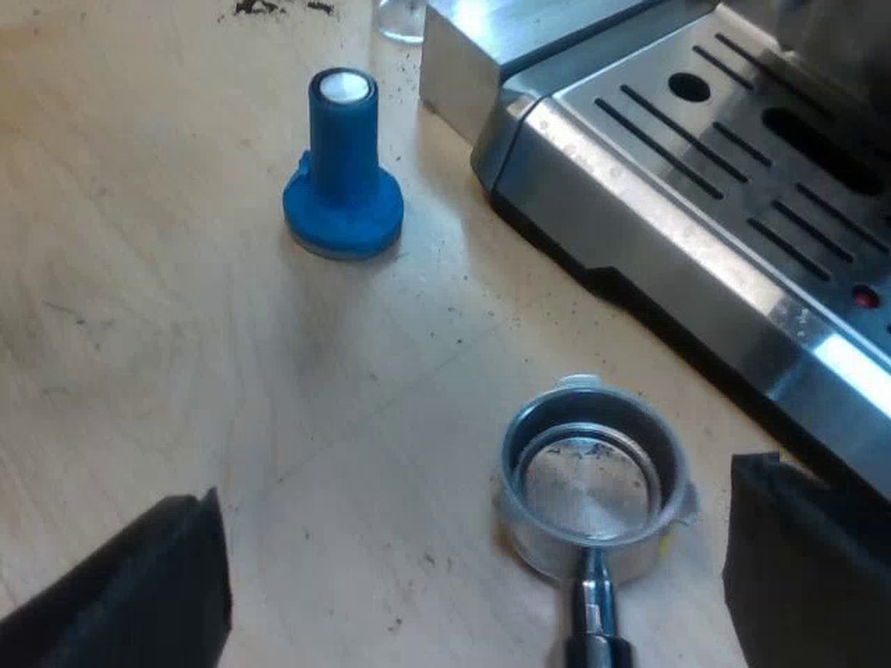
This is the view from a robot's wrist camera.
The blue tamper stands seventy-one millimetres high.
